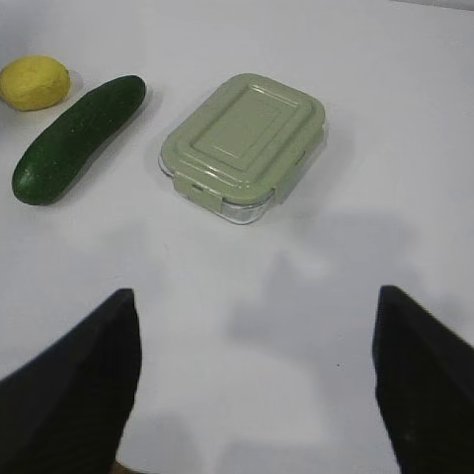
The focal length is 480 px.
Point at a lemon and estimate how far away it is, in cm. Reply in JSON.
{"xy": [33, 83], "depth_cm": 46.8}
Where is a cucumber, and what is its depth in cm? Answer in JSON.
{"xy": [56, 157], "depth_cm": 41.2}
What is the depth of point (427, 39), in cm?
59.4
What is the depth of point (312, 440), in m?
0.322
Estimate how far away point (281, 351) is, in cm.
35.7
